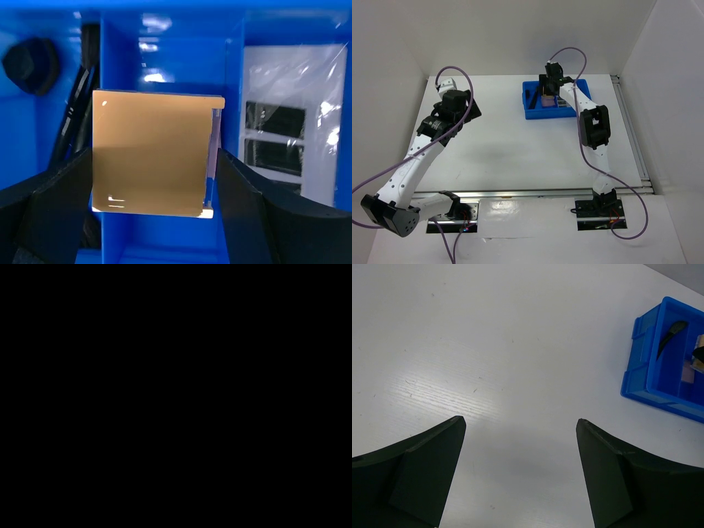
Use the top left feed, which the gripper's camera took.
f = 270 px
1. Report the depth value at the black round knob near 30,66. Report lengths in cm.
18.9 cm
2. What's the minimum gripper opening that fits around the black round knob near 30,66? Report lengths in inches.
1.6 in
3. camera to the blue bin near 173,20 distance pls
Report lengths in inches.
6.4 in
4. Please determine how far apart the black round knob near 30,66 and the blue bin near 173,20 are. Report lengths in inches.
4.2 in
